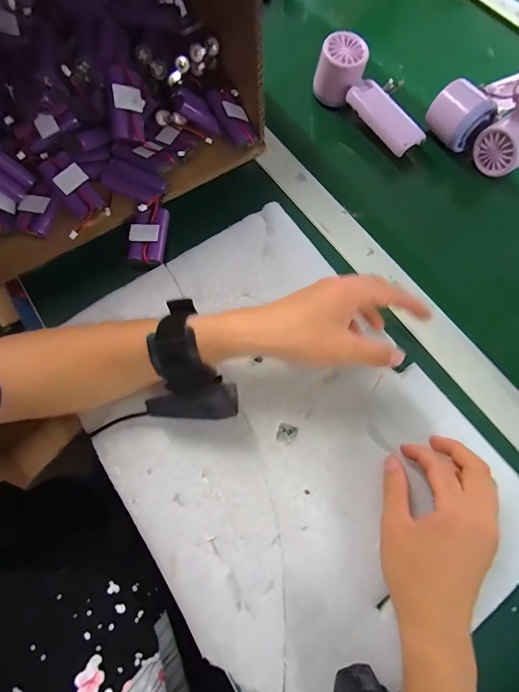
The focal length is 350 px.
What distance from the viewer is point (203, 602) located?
0.881 feet

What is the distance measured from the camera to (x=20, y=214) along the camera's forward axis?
376 millimetres

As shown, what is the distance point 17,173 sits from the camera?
14.48 inches

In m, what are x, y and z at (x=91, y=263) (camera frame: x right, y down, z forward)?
(-0.195, -0.095, 0.410)

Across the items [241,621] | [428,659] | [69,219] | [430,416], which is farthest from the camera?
[69,219]

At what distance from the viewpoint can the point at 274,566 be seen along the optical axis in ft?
0.914

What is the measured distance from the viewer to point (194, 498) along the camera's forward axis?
0.295 meters

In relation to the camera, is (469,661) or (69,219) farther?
(69,219)

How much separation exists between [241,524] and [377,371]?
7.06 inches

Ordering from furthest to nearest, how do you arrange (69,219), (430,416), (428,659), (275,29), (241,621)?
(275,29) > (69,219) > (430,416) > (241,621) > (428,659)

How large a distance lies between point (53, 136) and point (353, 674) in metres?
0.545

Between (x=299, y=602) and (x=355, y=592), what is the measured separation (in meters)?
0.045

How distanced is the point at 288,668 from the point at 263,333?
24.4 cm

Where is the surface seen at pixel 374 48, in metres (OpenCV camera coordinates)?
(0.370, -0.954, 1.135)

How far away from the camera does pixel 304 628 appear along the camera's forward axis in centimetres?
26.5

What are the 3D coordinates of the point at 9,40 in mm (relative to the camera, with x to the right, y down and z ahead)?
(-256, -312, 362)

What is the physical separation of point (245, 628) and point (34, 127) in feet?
1.676

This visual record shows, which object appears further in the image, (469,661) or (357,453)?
(357,453)

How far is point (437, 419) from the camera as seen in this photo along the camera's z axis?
0.316m

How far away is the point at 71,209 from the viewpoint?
0.377m

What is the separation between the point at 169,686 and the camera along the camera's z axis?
30.0 centimetres

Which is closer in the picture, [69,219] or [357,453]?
[357,453]

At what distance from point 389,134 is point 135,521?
478 millimetres
